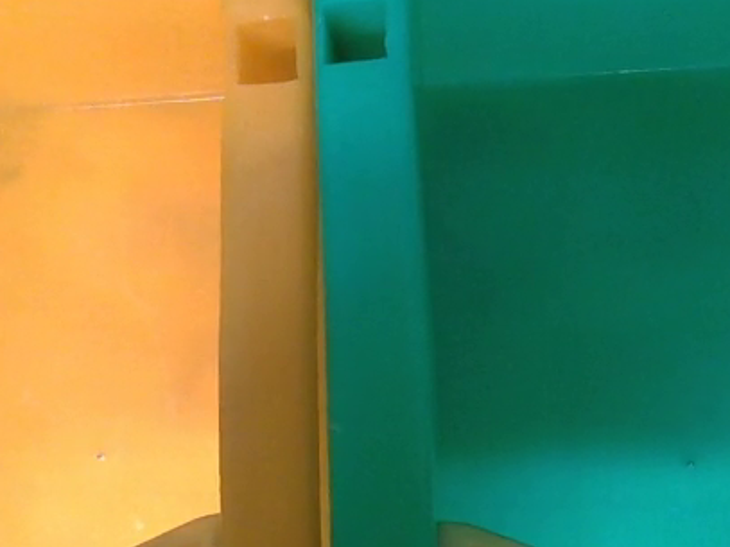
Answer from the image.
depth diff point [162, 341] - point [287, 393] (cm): 8.2
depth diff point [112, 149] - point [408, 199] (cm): 9.1
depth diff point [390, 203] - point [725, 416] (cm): -6.9
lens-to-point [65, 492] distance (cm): 15.0
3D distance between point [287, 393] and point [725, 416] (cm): 10.3
